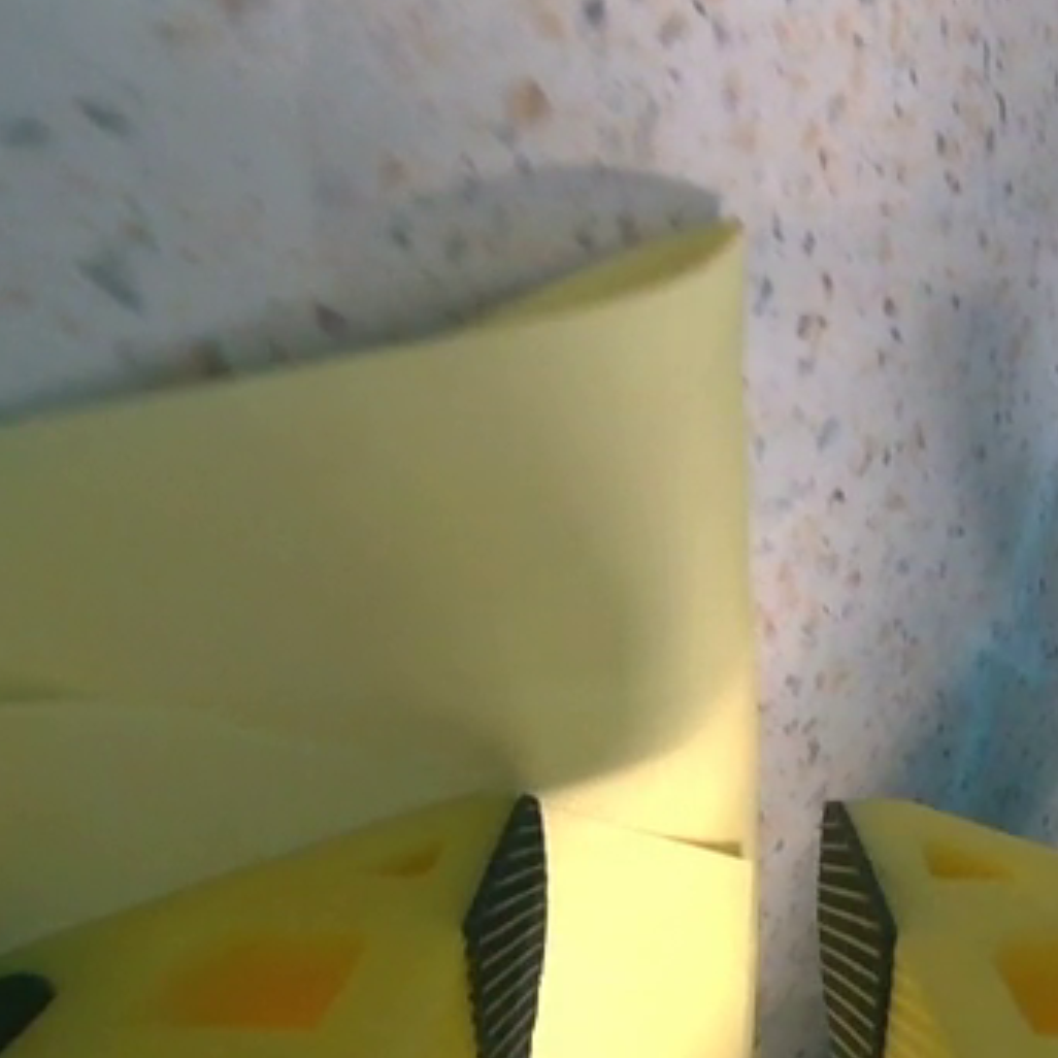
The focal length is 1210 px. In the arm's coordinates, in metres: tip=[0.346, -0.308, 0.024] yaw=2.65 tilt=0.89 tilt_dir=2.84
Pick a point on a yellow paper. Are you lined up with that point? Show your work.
Yellow paper: pixel (13, 679)
Where the gripper would land if lowered straight down: (574, 797)
Error right in the picture: about -0.041 m
Error up in the picture: about 0.029 m
Picture right, in the arm's axes = (cos(yaw), sin(yaw)) = (cos(2.65), sin(2.65)) = (-0.882, 0.472)
Picture up, in the arm's axes = (-sin(yaw), cos(yaw)) = (-0.472, -0.882)
Move = error right * picture right + error up * picture up = -0.041 * (-0.882, 0.472) + 0.029 * (-0.472, -0.882) = (0.022, -0.045) m
Goal = tip + move = (0.346, -0.308) + (0.022, -0.045) = (0.368, -0.353) m
Length of the move = sqrt(0.022^2 + (-0.045)^2) = 0.050 m
Lined up (within 0.02 m)? 0.050 >= 0.02, so no
